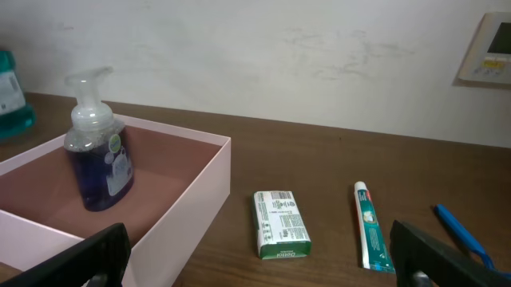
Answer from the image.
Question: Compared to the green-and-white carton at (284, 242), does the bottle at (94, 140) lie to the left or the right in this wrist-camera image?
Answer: left

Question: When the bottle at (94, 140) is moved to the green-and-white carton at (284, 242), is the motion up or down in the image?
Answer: down

